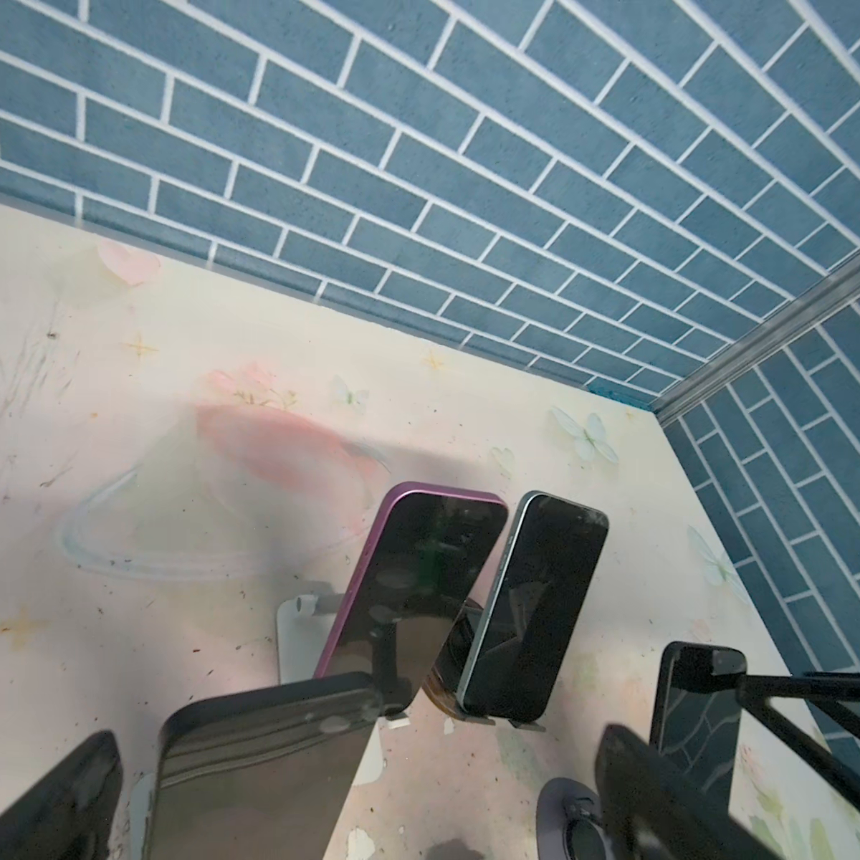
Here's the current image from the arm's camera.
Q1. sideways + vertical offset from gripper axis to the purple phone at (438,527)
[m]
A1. 0.037 m right, 0.040 m down

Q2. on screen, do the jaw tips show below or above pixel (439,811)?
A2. above

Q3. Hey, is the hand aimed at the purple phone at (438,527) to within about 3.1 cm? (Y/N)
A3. N

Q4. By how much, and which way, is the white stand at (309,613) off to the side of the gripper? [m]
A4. 0.033 m left

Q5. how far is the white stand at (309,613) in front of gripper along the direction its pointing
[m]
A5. about 0.185 m

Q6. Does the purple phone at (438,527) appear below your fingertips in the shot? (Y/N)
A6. N

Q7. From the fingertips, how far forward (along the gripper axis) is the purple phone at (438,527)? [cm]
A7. about 12.5 cm

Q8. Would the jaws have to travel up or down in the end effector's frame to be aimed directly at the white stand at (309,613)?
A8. down

